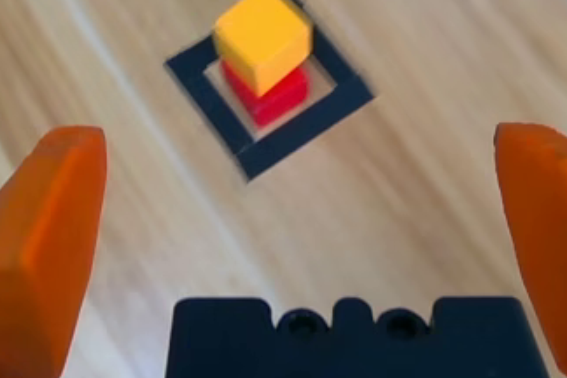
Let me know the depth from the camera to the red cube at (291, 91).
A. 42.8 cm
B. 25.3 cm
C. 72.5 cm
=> A. 42.8 cm
